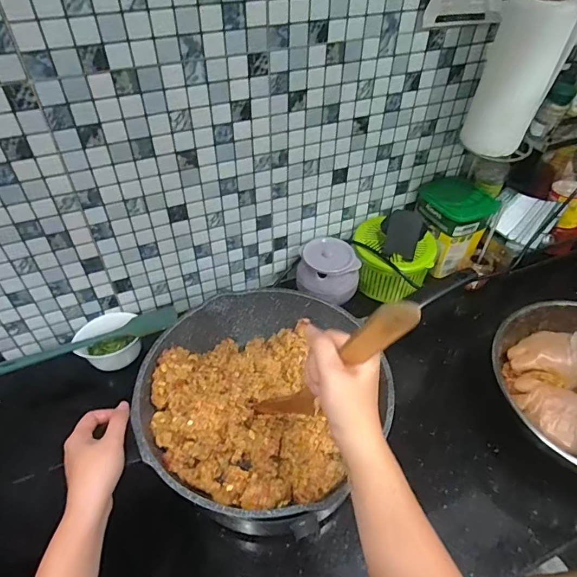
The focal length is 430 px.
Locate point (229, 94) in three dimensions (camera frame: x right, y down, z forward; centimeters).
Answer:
(-8.3, -27.4, 60.3)

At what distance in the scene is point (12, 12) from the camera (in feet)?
1.487

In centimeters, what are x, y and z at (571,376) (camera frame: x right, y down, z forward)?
(42.9, 13.3, 64.7)

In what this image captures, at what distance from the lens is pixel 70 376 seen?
0.818m

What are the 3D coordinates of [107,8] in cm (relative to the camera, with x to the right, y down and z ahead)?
(-20.6, -31.8, 48.6)

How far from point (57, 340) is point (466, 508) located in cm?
71.7

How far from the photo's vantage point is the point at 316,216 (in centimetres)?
82.7

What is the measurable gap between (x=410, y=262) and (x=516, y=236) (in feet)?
0.763

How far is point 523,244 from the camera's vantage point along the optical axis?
0.835 meters

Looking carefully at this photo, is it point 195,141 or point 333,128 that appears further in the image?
point 333,128

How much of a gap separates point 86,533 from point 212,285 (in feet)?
1.598

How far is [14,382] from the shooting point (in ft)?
2.583

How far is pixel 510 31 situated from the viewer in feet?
1.976

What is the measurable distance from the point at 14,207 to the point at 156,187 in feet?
0.633

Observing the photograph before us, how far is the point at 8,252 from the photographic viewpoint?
628 mm

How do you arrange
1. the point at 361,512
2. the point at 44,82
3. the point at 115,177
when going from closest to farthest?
1. the point at 361,512
2. the point at 44,82
3. the point at 115,177

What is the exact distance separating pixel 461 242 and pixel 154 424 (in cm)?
67.4

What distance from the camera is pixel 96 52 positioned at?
50.8cm

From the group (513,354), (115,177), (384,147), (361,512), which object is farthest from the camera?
(384,147)

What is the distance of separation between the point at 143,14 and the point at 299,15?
0.202 meters

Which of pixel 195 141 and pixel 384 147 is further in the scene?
pixel 384 147

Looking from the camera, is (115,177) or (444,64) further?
(444,64)

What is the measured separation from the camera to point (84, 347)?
72.3 cm
